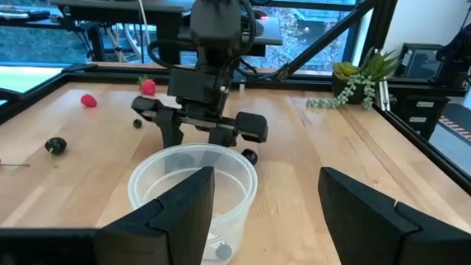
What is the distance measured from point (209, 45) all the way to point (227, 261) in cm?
23.9

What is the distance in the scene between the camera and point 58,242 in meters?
0.04

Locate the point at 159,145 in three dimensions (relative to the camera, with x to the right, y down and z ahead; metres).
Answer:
(-0.118, 0.020, 0.420)

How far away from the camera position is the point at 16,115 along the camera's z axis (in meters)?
0.48

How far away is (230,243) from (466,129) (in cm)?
307.1

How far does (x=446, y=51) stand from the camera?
0.66 m

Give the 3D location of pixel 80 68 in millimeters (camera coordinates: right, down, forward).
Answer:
(-374, -154, 653)

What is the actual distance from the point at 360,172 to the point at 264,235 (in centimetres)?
19.1

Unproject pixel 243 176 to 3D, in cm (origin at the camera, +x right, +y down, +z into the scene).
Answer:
(0.8, 4.0, 25.0)

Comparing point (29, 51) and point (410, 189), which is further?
point (29, 51)

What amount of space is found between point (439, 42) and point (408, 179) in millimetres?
3527

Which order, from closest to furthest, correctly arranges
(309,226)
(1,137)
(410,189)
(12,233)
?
(12,233)
(309,226)
(410,189)
(1,137)

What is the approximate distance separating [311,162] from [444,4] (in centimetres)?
351.3

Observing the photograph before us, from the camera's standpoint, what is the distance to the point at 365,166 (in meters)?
0.40

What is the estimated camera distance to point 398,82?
68.4 cm

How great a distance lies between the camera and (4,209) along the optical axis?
11.60 inches

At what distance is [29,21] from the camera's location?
152.0 cm

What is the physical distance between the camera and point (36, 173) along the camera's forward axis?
1.142 feet

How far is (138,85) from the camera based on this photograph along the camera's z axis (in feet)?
2.04

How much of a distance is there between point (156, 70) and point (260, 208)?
19.61 inches

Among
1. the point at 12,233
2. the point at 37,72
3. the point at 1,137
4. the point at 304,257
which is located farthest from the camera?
the point at 37,72

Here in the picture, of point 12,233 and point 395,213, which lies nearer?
point 12,233
